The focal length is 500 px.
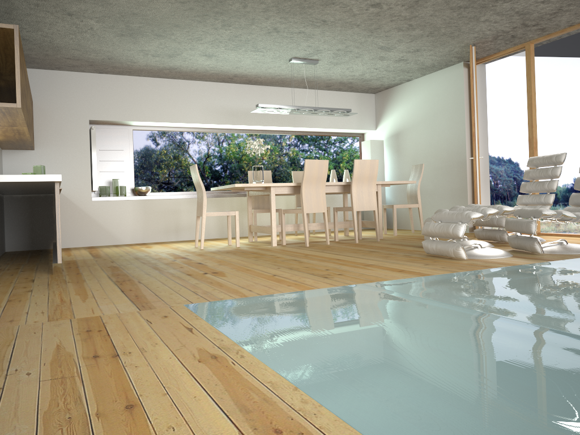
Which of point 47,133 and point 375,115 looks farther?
point 375,115

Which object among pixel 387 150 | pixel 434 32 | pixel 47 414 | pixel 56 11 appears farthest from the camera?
pixel 387 150

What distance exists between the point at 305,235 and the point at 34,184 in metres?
2.90

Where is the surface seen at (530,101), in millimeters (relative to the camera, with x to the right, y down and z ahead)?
(3039, -1281, 6346)

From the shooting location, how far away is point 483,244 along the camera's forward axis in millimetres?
5025

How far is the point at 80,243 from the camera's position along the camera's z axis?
276 inches

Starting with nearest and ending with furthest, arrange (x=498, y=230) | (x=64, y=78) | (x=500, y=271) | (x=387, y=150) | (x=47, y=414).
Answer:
(x=47, y=414) < (x=500, y=271) < (x=498, y=230) < (x=64, y=78) < (x=387, y=150)

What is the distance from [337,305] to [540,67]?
5.20 metres

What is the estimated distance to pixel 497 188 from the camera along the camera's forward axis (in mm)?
21132

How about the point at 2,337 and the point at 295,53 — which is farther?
the point at 295,53

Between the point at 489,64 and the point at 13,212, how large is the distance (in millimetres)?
19722

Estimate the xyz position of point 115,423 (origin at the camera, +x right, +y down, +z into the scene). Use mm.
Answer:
(-419, 532, 1208)

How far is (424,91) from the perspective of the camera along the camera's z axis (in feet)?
26.1

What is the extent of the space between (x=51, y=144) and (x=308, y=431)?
266 inches

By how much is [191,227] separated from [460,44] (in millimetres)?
4579

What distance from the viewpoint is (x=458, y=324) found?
2.03 metres

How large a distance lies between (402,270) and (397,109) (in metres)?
5.47

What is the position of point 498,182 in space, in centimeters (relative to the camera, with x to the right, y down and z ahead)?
(879, -83, 2114)

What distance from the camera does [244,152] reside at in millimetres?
8525

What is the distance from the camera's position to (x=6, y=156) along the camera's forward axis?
21.8 ft

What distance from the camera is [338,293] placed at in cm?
282

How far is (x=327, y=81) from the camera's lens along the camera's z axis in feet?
26.6

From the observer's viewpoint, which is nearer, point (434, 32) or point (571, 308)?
point (571, 308)
